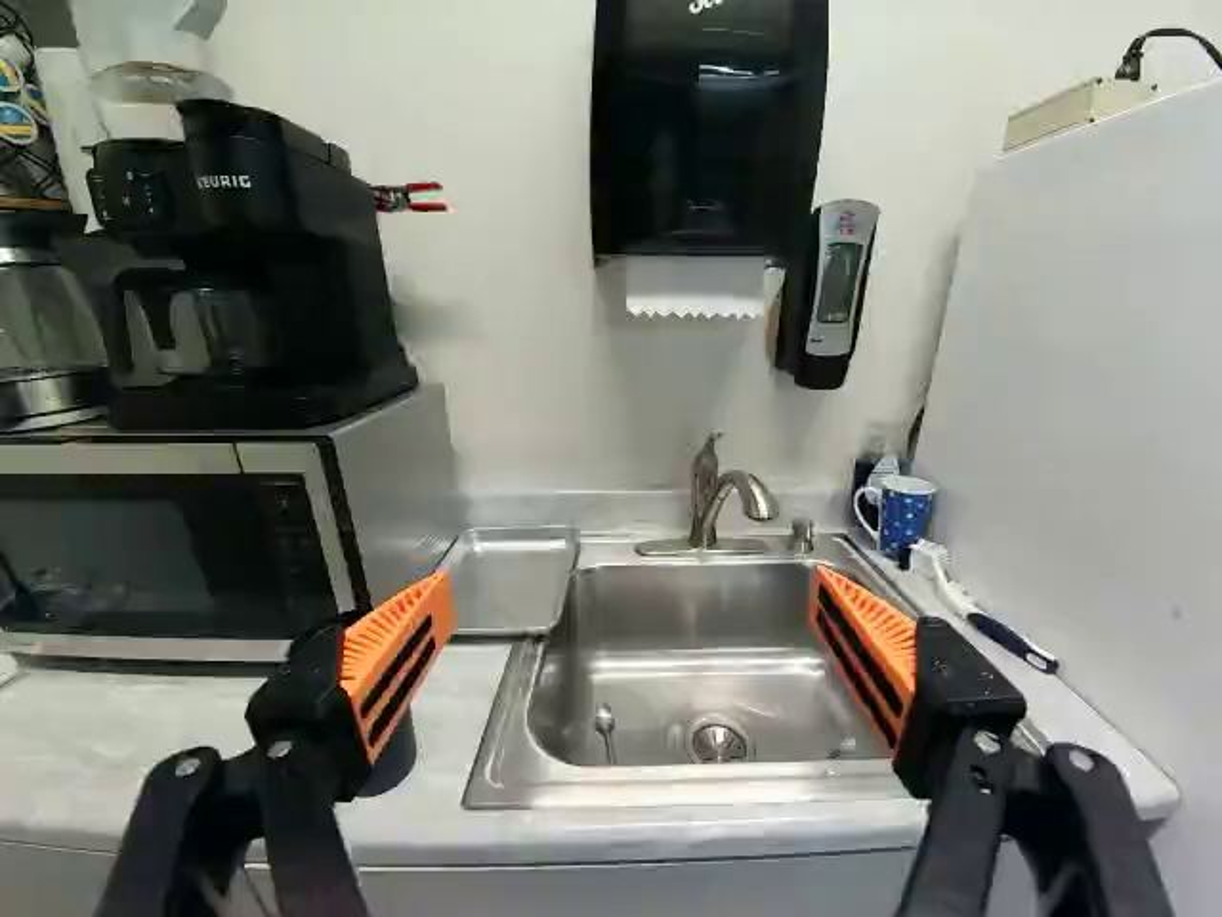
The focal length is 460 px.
For the blue mug located at 905,497 to reach the location of the drain located at 715,744, what distances along the camera's left/right, up/down and forward/back are needed? Measure in m.
left by 0.349m; down by 0.402m; back by 0.056m
What horizontal direction, left or right, takes the drain to the coffee maker in this picture?
left
Hey, can you tell me if the blue mug is narrower than 0.32m?
yep
As the frame is displayed, does the coffee maker sit down or up from the drain?
up
